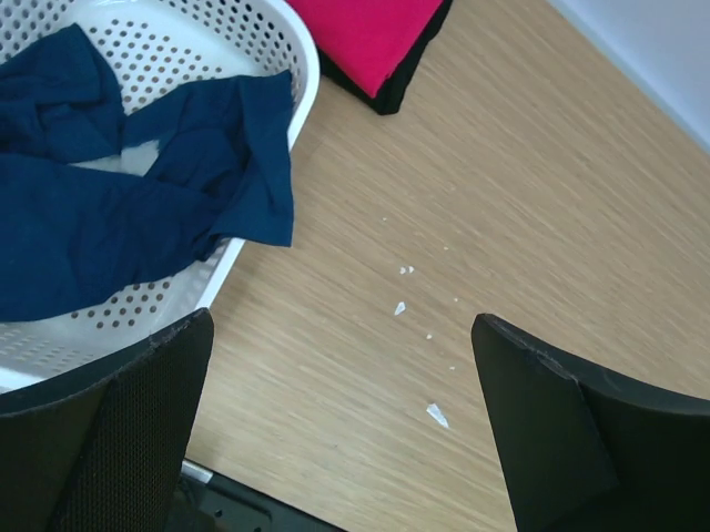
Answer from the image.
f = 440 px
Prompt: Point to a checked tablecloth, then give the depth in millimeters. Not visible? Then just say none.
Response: none

